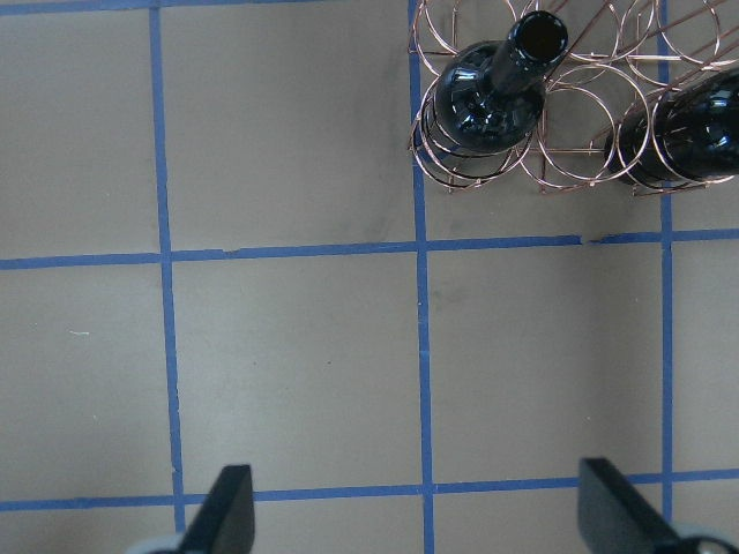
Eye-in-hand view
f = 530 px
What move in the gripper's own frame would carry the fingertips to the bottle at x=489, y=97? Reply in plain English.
About 5.8 centimetres to the right, 15.1 centimetres up and 17.4 centimetres forward.
